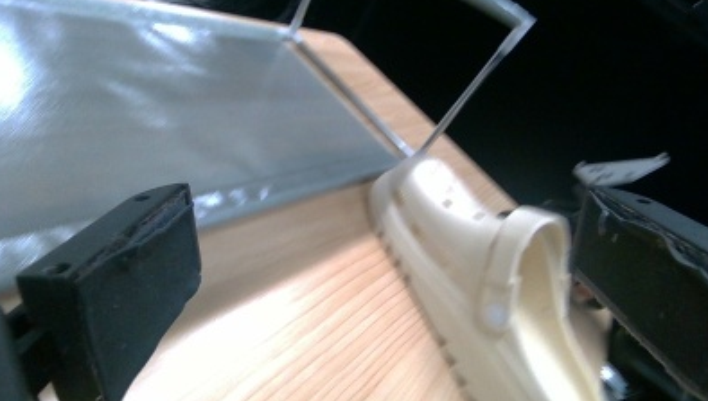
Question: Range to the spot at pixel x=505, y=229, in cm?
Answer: Approximately 27.6 centimetres.

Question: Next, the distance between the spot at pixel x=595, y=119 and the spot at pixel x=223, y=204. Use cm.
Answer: Approximately 105.6 centimetres.

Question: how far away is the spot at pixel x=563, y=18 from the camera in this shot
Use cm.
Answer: Approximately 101.4 centimetres.

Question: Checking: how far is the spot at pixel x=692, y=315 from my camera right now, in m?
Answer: Approximately 0.063 metres.

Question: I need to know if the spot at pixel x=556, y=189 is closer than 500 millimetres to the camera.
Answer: No.

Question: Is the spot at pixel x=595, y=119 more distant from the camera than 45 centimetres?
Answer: Yes.

